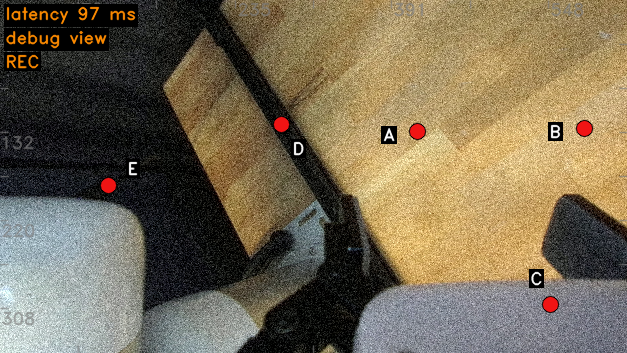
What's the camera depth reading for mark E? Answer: Mark E sits about 30.3 cm away.
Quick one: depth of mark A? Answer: About 33.2 cm from the camera.
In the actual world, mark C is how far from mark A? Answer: Around 27.3 cm.
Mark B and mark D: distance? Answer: I'd say 27.8 cm.
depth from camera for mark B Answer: Around 26.5 cm.
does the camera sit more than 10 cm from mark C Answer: No.
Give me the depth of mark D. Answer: It's 39.2 cm away.
